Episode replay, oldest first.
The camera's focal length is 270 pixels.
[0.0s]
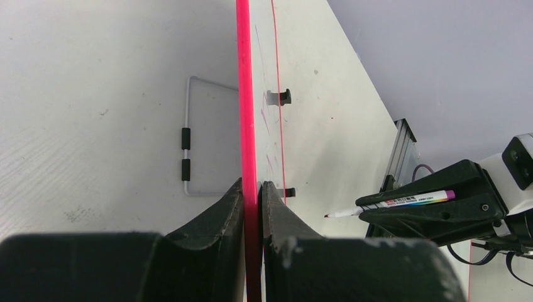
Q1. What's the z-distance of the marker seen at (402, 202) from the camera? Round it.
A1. Depth: 29 cm.

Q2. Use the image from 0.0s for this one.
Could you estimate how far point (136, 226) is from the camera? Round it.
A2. Its depth is about 28 cm.

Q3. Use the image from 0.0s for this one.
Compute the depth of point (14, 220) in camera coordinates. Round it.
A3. Around 22 cm.

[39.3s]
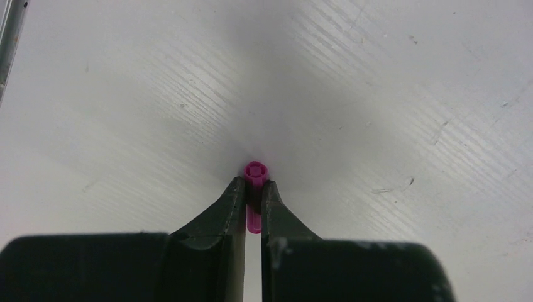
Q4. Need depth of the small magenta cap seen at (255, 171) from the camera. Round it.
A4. Around 14 cm.

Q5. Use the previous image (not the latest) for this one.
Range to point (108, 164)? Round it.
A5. About 27 cm from the camera.

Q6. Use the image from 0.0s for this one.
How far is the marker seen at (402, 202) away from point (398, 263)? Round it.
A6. Just about 29 cm.

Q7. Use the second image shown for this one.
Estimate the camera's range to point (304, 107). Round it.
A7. I'd say 13 cm.

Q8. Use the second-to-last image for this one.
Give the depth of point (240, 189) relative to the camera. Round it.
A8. I'd say 12 cm.

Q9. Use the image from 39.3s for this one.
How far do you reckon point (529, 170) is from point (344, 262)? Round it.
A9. It's about 17 cm.

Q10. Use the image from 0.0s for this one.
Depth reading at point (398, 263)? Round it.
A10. Somewhere near 3 cm.

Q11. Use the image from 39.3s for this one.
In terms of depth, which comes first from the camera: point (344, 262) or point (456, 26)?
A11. Point (344, 262).

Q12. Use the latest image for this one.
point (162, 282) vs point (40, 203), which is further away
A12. point (40, 203)

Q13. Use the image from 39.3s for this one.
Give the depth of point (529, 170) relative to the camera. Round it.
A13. Around 14 cm.

